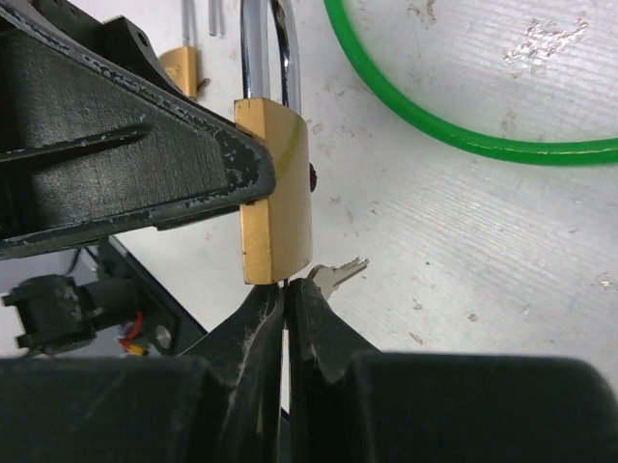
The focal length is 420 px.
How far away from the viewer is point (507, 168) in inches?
9.28

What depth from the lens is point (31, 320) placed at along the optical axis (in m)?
0.434

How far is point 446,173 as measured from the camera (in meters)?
0.258

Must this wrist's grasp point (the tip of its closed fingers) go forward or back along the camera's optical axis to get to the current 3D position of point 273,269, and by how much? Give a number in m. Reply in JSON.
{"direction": "back", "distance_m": 0.030}

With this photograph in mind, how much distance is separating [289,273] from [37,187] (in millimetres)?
75

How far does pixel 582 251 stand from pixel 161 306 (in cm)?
43.7

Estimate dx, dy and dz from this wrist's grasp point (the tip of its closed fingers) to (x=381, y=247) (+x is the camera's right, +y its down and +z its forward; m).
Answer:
(0.059, -0.007, 0.149)

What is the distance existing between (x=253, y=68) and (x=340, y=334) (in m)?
0.078

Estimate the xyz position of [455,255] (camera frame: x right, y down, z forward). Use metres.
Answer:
(0.091, 0.015, 0.264)

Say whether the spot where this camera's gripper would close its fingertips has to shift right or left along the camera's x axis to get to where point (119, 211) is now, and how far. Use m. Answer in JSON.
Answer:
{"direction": "left", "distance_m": 0.043}

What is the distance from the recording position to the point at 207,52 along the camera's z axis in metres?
0.379

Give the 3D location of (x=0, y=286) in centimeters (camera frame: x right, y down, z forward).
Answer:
(-52.0, 9.4, 68.2)

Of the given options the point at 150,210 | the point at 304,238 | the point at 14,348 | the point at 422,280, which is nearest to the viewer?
the point at 150,210

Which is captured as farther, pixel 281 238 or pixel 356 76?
pixel 356 76

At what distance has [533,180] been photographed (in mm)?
228

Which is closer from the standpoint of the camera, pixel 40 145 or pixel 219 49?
pixel 40 145

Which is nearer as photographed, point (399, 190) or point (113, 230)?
point (113, 230)

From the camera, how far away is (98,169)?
110 millimetres

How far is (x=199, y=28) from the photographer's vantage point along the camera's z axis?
381mm

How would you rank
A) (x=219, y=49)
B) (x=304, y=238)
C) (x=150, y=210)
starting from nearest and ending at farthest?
1. (x=150, y=210)
2. (x=304, y=238)
3. (x=219, y=49)

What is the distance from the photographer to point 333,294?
0.334 m

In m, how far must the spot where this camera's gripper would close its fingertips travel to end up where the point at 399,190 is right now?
0.155

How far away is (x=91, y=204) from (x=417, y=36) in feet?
0.718

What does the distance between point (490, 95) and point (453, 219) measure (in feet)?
0.244

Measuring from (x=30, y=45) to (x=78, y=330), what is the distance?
43.0 cm

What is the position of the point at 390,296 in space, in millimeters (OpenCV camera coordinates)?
(58, 46, 301)

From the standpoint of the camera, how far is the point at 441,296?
0.275 metres
